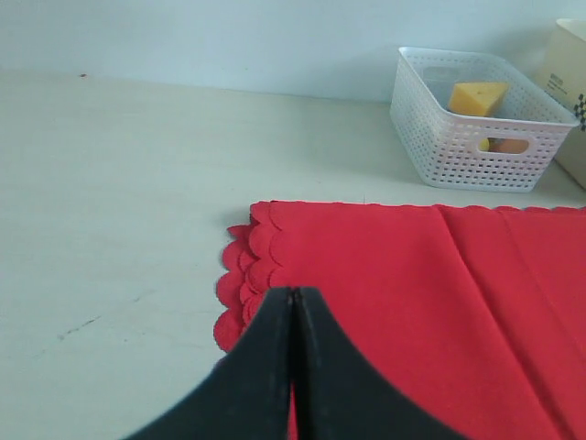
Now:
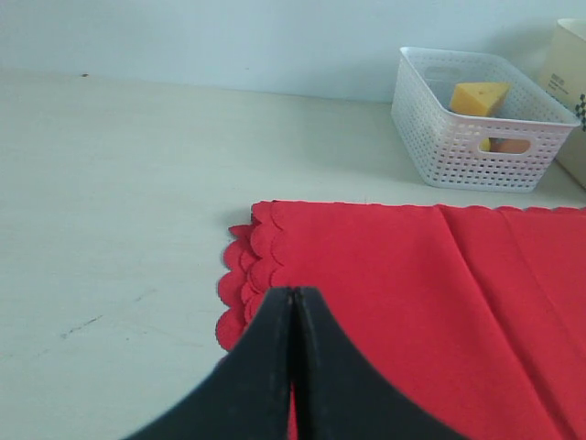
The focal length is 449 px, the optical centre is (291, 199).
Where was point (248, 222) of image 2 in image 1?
[247, 222]
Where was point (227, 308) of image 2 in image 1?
[225, 309]
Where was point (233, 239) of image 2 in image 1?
[231, 240]
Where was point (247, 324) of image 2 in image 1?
[246, 324]
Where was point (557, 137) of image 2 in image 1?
[555, 137]
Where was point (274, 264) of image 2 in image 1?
[272, 264]
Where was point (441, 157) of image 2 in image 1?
[440, 157]
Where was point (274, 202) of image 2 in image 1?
[272, 202]
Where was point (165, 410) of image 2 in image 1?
[163, 411]
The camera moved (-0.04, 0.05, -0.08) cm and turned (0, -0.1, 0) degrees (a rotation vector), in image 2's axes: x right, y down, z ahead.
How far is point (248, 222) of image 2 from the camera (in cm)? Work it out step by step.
Match in image 1: (247, 222)
Lens distortion: small
Without the rotation = (247, 222) rotated by (0, 0.1, 0) degrees = (248, 222)
Parallax in x = 248 - 248 = 0 px, too small to triangulate
Estimated depth ~ 41.8 cm
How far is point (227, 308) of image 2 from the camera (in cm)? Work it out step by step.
Match in image 1: (225, 309)
Lens distortion: small
Without the rotation = (225, 309) rotated by (0, 0.1, 0) degrees = (226, 309)
Parallax in x = 226 - 227 = -1 px, too small to triangulate
Estimated depth ~ 33.3 cm
